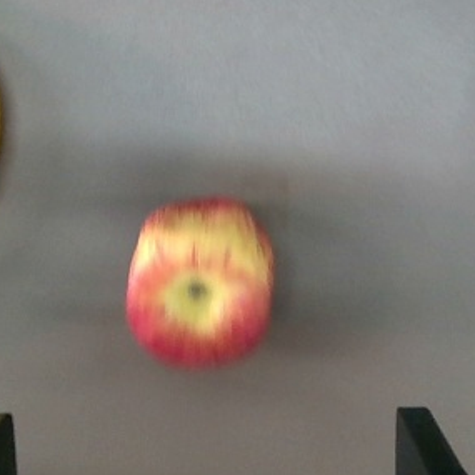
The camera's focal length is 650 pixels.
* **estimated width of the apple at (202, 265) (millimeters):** 64
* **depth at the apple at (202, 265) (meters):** 0.287
